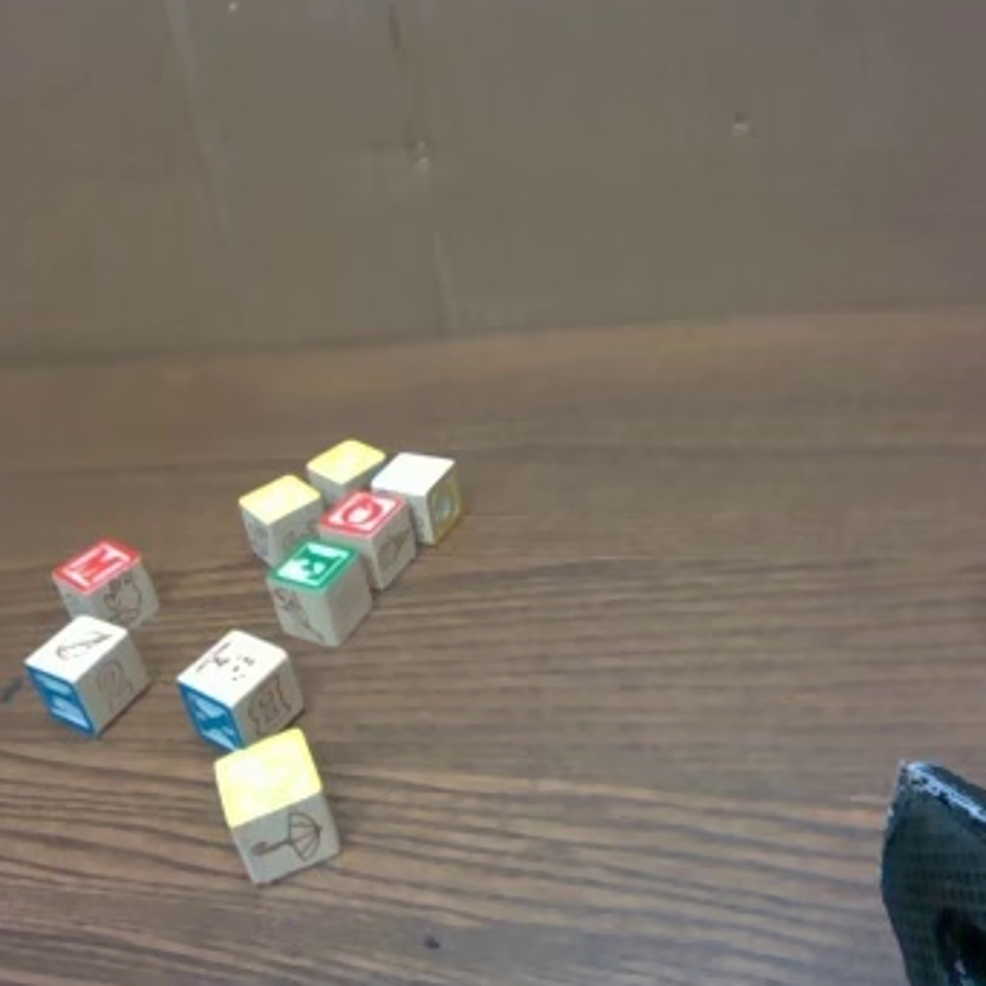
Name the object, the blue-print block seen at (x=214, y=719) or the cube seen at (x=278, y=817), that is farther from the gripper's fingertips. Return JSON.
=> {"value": "blue-print block"}
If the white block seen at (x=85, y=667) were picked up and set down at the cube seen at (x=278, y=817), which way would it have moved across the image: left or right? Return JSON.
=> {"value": "right"}
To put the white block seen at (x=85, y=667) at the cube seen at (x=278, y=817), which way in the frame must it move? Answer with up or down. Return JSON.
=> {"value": "down"}
